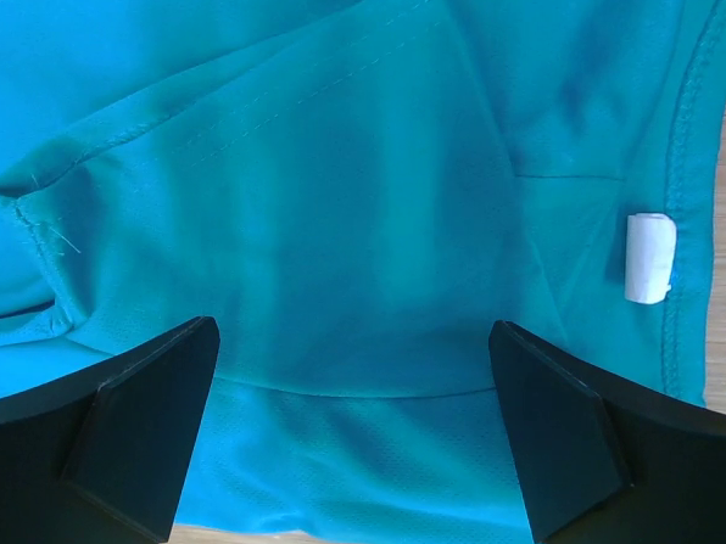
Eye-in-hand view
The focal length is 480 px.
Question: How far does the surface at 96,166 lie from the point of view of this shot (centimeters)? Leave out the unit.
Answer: 15.5

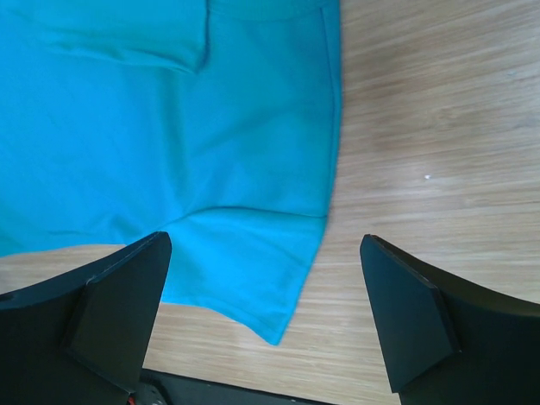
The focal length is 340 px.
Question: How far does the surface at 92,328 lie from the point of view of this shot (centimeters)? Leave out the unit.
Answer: 8.6

